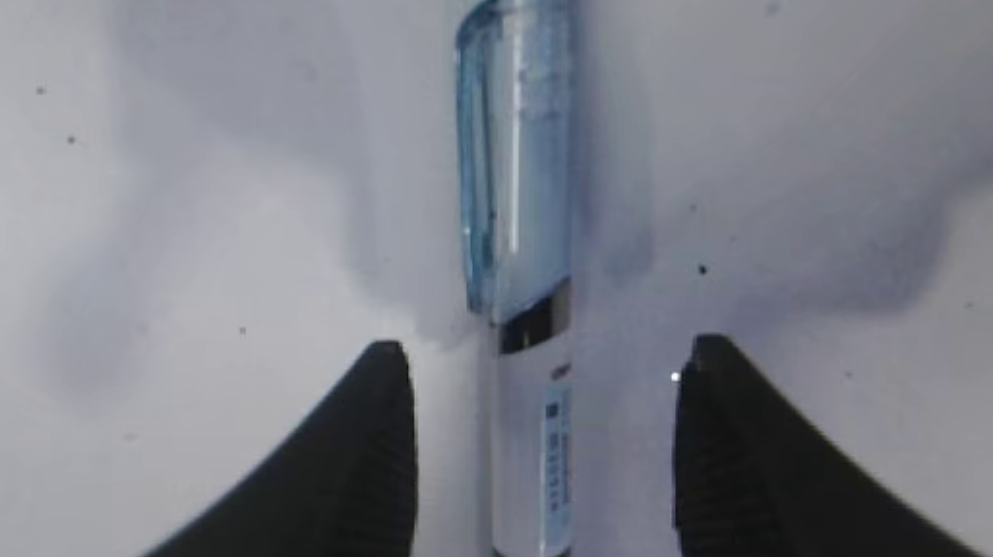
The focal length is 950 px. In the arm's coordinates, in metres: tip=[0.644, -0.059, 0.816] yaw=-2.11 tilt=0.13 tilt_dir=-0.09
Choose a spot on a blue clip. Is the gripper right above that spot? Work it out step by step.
Blue clip: at (473, 165)
Spot straight below the gripper: (543, 332)
Offset right in the picture ~ -0.010 m
Offset up in the picture ~ 0.022 m
Picture right, in the arm's axes = (cos(yaw), sin(yaw)) = (cos(-2.11), sin(-2.11)) = (-0.513, -0.858)
Picture up, in the arm's axes = (-sin(yaw), cos(yaw)) = (0.858, -0.513)
Move = offset right * picture right + offset up * picture up = -0.010 * (-0.513, -0.858) + 0.022 * (0.858, -0.513) = (0.024, -0.003) m
New position = tip + move = (0.644, -0.059) + (0.024, -0.003) = (0.668, -0.062) m
Length of the move = sqrt(0.024**2 + (-0.003)**2) = 0.024 m
Lined up (within 0.02 m)? 0.024 >= 0.02, so no
